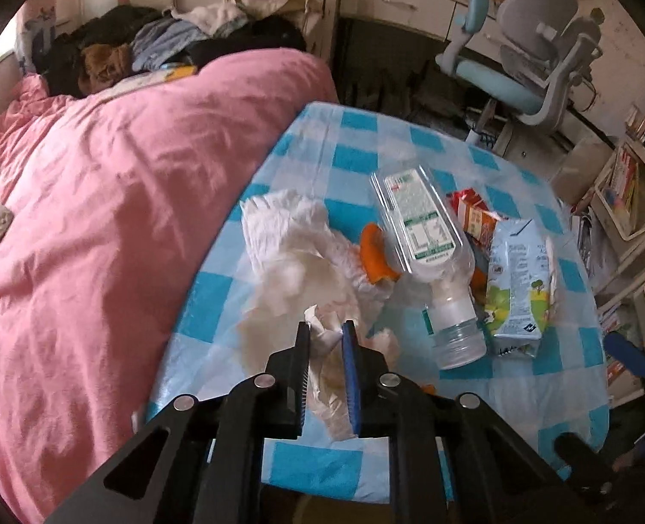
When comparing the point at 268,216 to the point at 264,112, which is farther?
the point at 264,112

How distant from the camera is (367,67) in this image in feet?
3.809

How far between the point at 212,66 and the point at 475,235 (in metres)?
0.585

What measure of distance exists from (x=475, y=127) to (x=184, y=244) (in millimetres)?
997

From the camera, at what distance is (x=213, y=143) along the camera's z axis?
0.253 meters

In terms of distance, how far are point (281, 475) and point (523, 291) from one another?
225 millimetres

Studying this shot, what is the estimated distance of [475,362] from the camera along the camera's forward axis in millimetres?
178

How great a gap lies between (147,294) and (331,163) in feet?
0.774

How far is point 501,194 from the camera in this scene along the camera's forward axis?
1.040 ft

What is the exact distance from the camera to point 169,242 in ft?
0.612

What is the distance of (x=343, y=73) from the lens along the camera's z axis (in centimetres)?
114.3

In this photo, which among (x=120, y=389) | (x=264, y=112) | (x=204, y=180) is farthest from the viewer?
(x=264, y=112)

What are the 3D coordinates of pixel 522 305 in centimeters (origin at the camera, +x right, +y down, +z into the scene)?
(16.0, 3.4, 16.6)

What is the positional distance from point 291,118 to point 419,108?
41.58 inches

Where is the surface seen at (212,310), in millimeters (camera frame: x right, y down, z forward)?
(-80, 35, 179)

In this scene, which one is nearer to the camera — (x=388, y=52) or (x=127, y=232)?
(x=127, y=232)

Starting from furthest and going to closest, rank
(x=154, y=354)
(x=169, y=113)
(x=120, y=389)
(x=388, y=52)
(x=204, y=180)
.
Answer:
1. (x=388, y=52)
2. (x=169, y=113)
3. (x=204, y=180)
4. (x=154, y=354)
5. (x=120, y=389)

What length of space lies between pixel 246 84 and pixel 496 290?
42.7 centimetres

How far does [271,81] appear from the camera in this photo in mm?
361

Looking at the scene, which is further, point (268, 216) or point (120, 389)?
point (268, 216)

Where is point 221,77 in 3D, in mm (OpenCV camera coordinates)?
(-168, -307, 338)

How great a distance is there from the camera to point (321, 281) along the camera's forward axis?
0.167 meters

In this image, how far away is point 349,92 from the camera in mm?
1070
